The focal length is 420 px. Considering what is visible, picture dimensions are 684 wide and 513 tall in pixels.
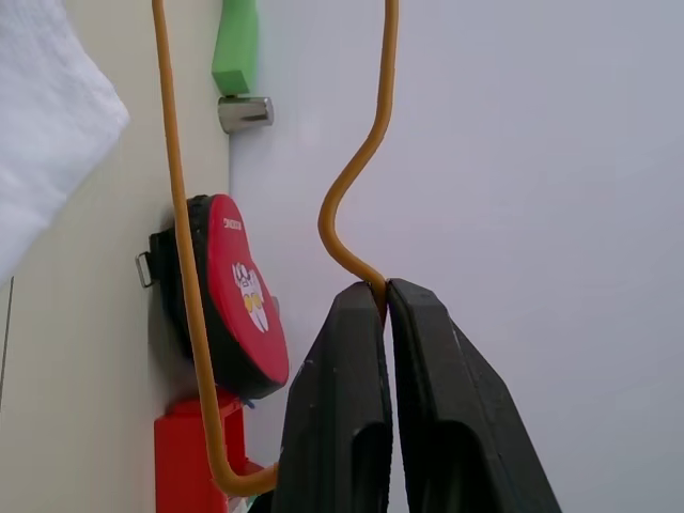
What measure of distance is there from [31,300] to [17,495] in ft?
0.411

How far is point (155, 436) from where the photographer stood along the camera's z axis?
432 mm

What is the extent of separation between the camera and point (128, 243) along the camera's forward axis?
408 mm

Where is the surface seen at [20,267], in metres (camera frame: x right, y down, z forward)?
(-0.214, 0.009, 0.279)

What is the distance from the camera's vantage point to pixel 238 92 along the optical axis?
69.0 cm

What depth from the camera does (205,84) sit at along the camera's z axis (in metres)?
0.631

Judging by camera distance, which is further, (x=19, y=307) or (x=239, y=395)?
(x=239, y=395)

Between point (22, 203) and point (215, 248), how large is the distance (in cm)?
18.4

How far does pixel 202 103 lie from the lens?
614mm

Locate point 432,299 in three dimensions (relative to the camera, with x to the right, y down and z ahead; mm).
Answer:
(19, 9, 83)

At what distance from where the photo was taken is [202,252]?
16.97 inches

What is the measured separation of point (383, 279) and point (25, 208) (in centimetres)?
29.2

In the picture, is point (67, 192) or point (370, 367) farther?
point (67, 192)

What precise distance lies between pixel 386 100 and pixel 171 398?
1.500 feet

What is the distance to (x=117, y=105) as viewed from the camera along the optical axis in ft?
1.261

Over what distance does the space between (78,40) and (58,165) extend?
0.115 meters

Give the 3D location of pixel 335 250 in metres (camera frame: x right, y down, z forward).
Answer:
(-0.001, -0.001, 0.106)

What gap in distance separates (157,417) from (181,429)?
1.31 inches

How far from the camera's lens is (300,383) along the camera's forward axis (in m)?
0.067

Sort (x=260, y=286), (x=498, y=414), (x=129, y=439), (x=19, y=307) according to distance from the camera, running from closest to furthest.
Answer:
(x=498, y=414) < (x=19, y=307) < (x=129, y=439) < (x=260, y=286)

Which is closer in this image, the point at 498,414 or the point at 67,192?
the point at 498,414

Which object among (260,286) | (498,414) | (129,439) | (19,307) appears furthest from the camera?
(260,286)

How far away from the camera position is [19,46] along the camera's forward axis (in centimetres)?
28.5
